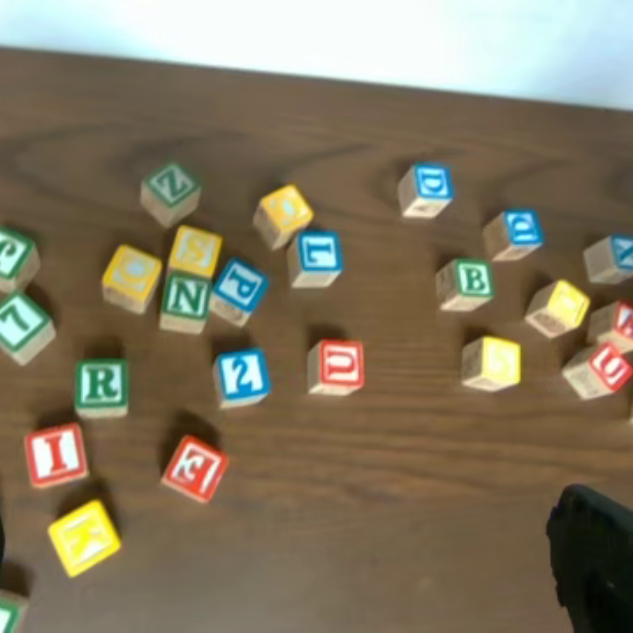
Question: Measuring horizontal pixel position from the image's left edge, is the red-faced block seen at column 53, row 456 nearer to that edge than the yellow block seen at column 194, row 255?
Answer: yes

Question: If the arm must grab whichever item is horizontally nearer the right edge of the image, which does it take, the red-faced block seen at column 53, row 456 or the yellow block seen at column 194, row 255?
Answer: the yellow block

